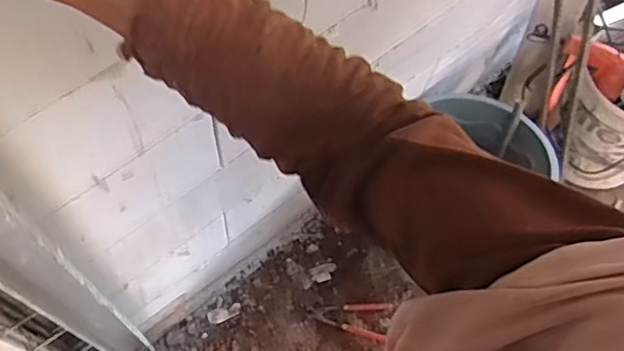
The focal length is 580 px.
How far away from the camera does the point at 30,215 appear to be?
0.674m

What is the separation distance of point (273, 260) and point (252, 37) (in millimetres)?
1315

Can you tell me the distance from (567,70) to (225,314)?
1.046m

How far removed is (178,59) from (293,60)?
0.070 metres

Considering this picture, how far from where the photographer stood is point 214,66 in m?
0.348

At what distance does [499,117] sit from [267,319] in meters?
0.773

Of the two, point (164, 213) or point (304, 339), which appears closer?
point (164, 213)

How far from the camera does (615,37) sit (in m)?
1.553

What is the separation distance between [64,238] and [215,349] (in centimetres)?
79.8

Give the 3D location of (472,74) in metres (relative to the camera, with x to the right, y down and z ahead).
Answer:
(0.417, -0.270, 1.660)

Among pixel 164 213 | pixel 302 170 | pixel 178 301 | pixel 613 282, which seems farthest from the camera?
pixel 178 301

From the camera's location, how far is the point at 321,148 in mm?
372

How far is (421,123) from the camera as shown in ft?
1.237

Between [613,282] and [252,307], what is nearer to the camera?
[613,282]

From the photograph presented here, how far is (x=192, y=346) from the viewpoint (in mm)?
1491

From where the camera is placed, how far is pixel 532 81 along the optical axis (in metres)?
1.666

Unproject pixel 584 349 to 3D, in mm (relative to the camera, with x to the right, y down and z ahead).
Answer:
(110, 72, 260)

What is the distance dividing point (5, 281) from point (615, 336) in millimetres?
673

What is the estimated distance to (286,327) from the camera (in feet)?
5.089

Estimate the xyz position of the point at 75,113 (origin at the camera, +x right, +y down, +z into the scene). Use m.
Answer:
(-0.258, -0.068, 0.605)

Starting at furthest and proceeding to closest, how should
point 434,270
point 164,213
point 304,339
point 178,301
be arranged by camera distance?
point 304,339
point 178,301
point 164,213
point 434,270

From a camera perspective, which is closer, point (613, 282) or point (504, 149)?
point (613, 282)

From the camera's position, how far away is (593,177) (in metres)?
1.719
